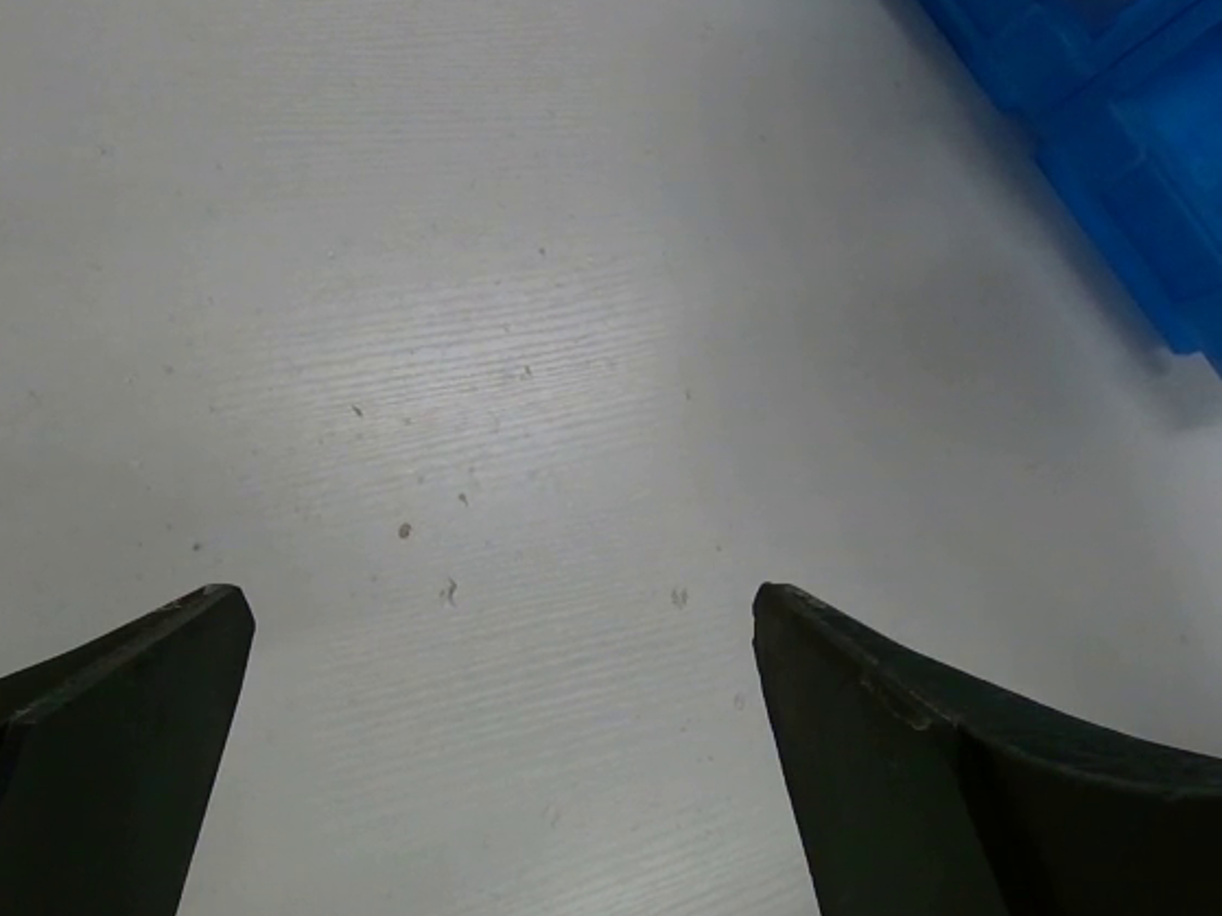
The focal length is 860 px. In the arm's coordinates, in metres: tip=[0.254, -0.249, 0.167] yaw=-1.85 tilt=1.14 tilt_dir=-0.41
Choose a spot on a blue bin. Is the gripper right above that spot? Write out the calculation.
Blue bin: at (1035, 36)
Going straight down, the gripper lands at: (394, 657)
Error right in the image ≈ 0.271 m
Error up in the image ≈ 0.271 m
Image right, in the arm's axes = (cos(yaw), sin(yaw)) = (cos(-1.85), sin(-1.85)) = (-0.276, -0.961)
Image up, in the arm's axes = (-sin(yaw), cos(yaw)) = (0.961, -0.276)
Move = error right · image right + error up · image up = 0.271 · (-0.276, -0.961) + 0.271 · (0.961, -0.276) = (0.186, -0.335) m
Goal = tip + move = (0.254, -0.249) + (0.186, -0.335) = (0.440, -0.584) m
Length of the move = √(0.186² + (-0.335)²) = 0.383 m
Lined up (within 0.02 m)? 0.383 ≥ 0.02, so no
